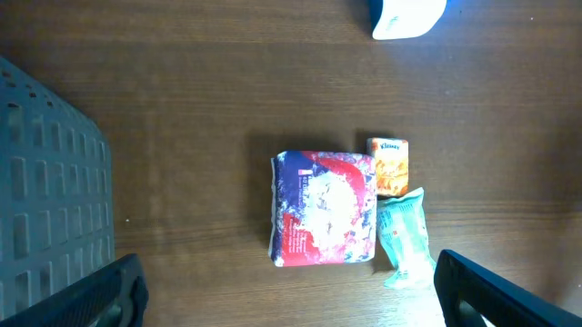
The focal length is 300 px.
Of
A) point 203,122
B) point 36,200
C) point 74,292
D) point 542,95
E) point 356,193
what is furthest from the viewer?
point 542,95

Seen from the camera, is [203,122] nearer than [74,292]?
No

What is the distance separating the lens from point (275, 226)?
0.351m

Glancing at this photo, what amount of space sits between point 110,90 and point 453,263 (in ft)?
1.393

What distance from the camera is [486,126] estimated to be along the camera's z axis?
448 millimetres

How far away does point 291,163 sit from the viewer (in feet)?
1.146

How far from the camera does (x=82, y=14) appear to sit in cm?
38.0

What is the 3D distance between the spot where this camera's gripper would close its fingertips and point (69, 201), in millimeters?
251

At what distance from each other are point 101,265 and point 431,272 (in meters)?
0.386

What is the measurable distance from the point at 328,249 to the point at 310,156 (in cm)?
11.1

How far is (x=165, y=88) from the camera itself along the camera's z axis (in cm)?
38.7

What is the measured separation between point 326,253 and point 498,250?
28.4 cm

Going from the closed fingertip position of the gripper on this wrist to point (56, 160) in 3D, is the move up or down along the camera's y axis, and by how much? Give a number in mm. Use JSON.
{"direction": "up", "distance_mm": 37}

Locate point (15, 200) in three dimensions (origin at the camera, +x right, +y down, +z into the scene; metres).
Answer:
(-0.179, 0.023, 0.189)

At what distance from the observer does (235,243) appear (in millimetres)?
384

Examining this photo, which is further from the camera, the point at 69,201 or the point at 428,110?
the point at 428,110

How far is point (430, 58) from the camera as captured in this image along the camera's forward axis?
0.444m

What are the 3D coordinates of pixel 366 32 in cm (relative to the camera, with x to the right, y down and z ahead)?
(10.9, -19.4, 43.2)

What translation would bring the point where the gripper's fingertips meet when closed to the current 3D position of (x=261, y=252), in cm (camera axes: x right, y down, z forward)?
(-3.9, 8.3, 29.3)

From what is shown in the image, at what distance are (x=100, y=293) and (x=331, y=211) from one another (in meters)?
0.283

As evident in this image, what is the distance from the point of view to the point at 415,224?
377 millimetres

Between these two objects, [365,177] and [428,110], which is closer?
[365,177]

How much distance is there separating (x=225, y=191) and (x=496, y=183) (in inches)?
15.75

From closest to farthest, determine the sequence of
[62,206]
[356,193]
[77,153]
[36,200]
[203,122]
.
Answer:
[36,200] → [62,206] → [77,153] → [356,193] → [203,122]

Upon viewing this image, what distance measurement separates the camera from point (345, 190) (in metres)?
0.347

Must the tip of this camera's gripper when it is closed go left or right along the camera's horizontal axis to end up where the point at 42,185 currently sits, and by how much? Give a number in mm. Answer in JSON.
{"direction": "left", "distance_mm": 187}

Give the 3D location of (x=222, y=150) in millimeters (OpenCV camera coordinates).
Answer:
(-92, -18, 391)
